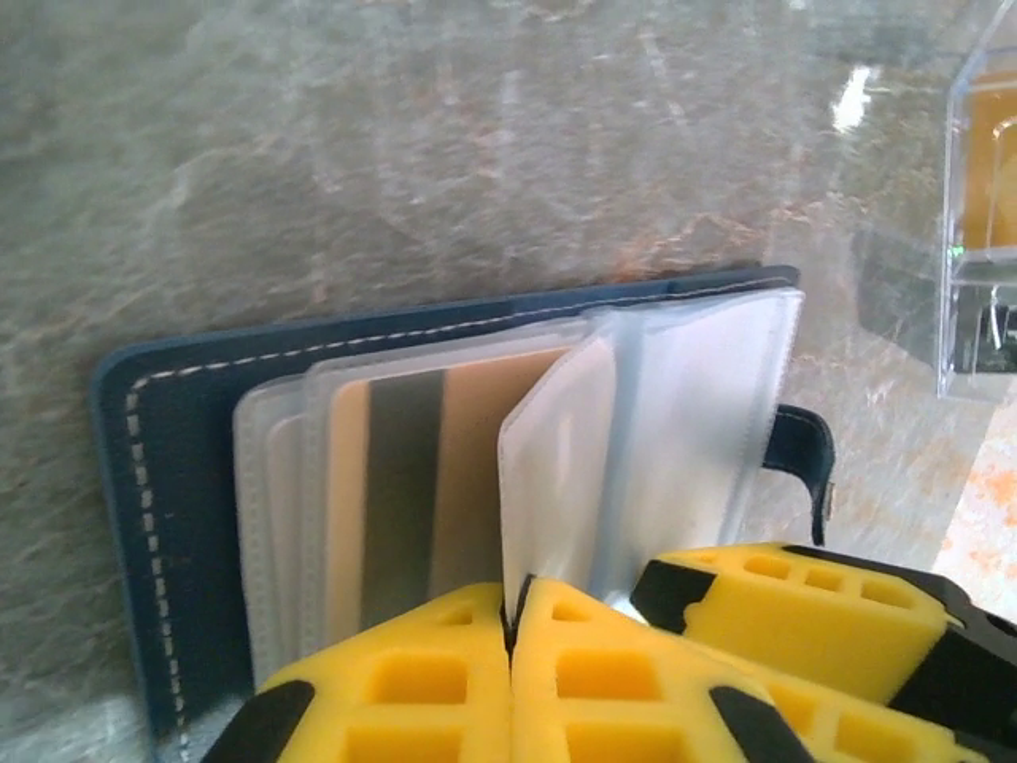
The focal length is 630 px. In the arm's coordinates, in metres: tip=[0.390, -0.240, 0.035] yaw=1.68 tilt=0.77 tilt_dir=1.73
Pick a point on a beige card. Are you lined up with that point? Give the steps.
Beige card: pixel (479, 479)
Where the gripper would land if it went straight down: (449, 569)
Error right in the picture ≈ 0.008 m
Error up in the picture ≈ 0.014 m
Picture right, in the arm's axes = (cos(yaw), sin(yaw)) = (cos(1.68), sin(1.68)) = (-0.109, 0.994)
Picture up, in the arm's axes = (-sin(yaw), cos(yaw)) = (-0.994, -0.109)
Move = error right × picture right + error up × picture up = 0.008 × (-0.109, 0.994) + 0.014 × (-0.994, -0.109) = (-0.015, 0.006) m
Target = tip + move = (0.390, -0.240) + (-0.015, 0.006) = (0.375, -0.234) m
Length of the move = √((-0.015)² + 0.006²) = 0.016 m
Lined up (within 0.02 m)? 0.016 < 0.02, so yes
